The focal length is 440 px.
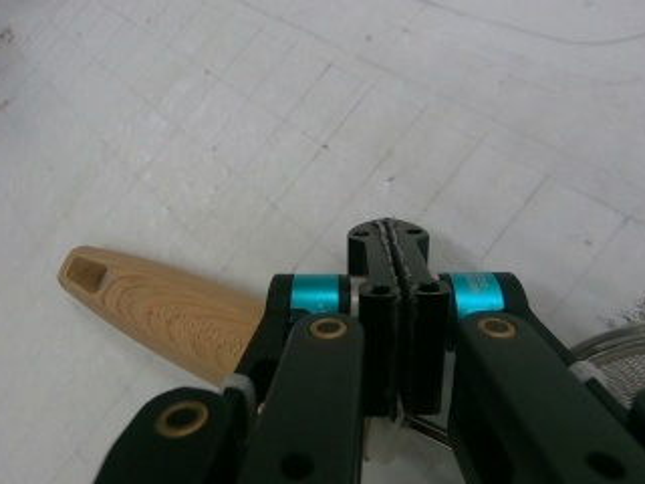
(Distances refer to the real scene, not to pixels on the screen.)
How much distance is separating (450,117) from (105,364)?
0.127 m

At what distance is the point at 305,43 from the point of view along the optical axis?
0.149 metres

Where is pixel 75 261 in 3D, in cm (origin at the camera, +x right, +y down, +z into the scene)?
(-8.3, 0.6, 14.9)

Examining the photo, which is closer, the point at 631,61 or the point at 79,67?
the point at 631,61

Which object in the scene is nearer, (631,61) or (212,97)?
(631,61)

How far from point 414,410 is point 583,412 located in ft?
0.105

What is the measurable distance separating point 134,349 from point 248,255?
47 millimetres

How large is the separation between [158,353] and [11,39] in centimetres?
22.5

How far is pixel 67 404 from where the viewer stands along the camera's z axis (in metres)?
0.141

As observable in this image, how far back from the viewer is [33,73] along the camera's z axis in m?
0.223

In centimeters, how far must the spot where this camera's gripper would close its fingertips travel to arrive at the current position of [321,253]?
1.6

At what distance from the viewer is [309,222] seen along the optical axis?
0.409ft

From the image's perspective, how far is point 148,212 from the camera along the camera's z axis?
154 millimetres

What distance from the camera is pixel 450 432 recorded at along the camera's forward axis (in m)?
0.074

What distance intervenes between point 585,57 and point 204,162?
0.381 ft

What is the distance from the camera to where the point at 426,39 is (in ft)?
0.422

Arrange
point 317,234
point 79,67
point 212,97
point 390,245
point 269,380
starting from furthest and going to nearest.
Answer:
1. point 79,67
2. point 212,97
3. point 317,234
4. point 390,245
5. point 269,380

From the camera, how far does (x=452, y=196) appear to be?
0.109m

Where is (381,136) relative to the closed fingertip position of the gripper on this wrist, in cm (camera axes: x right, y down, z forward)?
(0.4, -3.6, 1.2)

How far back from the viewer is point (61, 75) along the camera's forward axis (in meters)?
0.210

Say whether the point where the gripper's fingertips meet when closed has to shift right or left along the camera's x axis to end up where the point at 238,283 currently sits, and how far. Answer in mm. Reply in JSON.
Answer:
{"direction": "left", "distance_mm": 37}

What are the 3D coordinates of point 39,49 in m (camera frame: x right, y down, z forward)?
(-0.146, -0.099, 0.229)

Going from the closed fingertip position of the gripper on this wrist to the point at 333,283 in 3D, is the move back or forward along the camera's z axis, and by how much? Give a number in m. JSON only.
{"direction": "back", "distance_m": 0.030}

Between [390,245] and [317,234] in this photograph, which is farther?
[317,234]

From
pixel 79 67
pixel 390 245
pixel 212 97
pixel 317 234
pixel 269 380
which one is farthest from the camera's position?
pixel 79 67

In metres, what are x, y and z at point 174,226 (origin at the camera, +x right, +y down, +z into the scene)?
(-0.049, -0.005, 0.147)

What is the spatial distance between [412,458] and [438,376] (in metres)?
0.021
